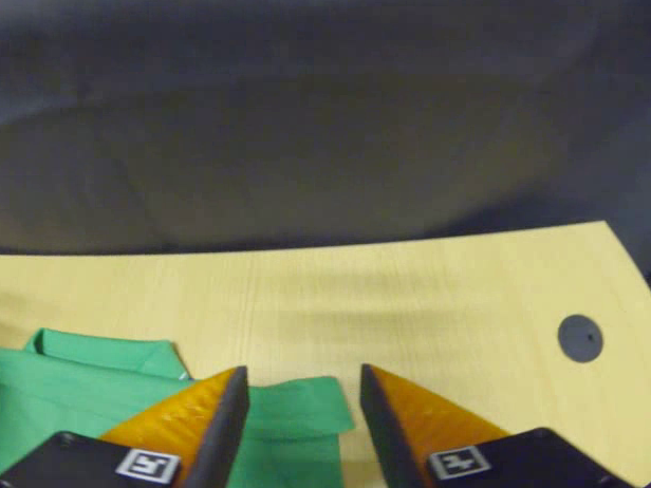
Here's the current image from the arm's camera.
Point 79,180 lies at roughly 0.229 m from the camera.
Comparing point 462,88 with point 254,220, the object at greater depth is point 254,220.
Seen from the camera, point 101,270 lies at a depth of 0.292 m.
Point 179,212 appears at a camera distance of 0.274 m.
Point 47,122 sits 0.177 m from the camera.
